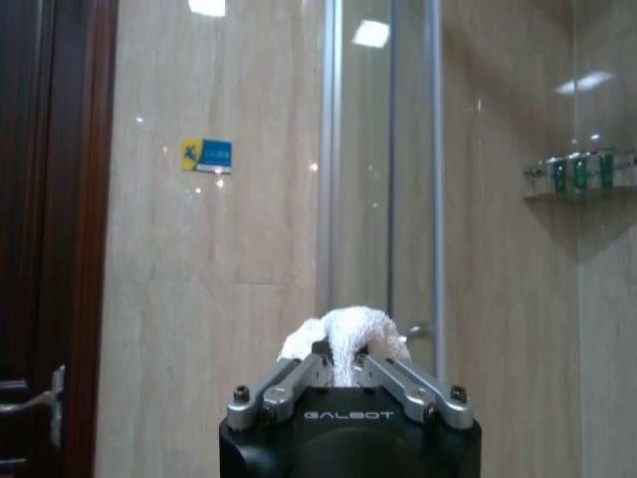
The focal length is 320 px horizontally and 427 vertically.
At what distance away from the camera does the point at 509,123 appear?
3.250 feet

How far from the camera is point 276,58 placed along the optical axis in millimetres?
855

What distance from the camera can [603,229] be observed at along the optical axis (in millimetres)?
932

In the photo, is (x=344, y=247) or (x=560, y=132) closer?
(x=344, y=247)

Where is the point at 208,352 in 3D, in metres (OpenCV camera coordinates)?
(-0.276, 0.192, 0.775)

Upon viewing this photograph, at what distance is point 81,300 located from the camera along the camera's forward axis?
714 millimetres

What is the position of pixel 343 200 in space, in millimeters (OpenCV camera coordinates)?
(55, -88, 840)

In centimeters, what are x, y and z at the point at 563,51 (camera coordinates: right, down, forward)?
(78.4, -47.5, 103.9)

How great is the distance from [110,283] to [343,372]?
76.0 cm

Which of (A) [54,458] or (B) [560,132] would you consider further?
(B) [560,132]

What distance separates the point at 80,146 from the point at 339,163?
61.3 centimetres

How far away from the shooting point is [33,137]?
0.805 m

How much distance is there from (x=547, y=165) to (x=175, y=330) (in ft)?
3.651

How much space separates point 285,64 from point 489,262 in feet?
2.360

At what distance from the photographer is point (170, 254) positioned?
774 mm

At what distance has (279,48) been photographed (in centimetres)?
85.8

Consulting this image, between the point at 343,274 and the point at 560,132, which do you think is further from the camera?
the point at 560,132

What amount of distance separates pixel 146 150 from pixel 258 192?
277mm

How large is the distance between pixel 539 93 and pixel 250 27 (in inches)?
35.43

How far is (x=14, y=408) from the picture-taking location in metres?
0.764

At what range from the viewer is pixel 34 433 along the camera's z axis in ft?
2.546
